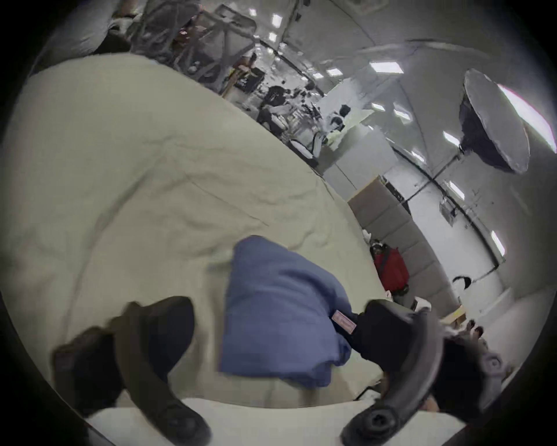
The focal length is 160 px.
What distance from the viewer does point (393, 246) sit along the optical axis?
2.901 ft

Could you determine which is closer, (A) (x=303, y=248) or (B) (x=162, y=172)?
(B) (x=162, y=172)

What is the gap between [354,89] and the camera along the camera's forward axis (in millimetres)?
4043

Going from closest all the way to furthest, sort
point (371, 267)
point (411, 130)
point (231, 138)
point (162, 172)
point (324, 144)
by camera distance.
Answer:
point (162, 172) < point (231, 138) < point (371, 267) < point (324, 144) < point (411, 130)

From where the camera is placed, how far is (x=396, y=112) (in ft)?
16.24

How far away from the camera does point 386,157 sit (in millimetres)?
2816

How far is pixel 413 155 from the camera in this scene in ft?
18.53

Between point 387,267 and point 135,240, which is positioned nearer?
point 135,240

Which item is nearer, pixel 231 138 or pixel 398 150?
pixel 231 138

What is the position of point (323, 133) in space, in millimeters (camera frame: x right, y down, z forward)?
(804, -1631, 2628)

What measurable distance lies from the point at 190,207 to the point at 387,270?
0.94 m

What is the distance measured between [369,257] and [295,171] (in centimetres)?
61.4

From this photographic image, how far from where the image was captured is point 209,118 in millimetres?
414

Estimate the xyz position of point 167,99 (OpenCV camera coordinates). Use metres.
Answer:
(-0.317, -0.351, 0.308)

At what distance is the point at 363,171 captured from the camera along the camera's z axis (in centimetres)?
309.7

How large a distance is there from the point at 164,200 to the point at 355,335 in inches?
11.78

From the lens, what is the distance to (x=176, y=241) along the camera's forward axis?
15.6 centimetres

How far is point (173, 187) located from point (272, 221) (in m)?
0.19

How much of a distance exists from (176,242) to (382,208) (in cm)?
125.8

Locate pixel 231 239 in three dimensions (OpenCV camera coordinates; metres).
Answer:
(-0.065, 0.021, 0.221)

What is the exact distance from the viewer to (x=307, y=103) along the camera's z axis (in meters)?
2.80

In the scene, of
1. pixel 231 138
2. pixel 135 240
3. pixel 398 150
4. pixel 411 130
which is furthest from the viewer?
pixel 398 150

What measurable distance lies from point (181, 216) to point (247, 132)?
53.2 cm
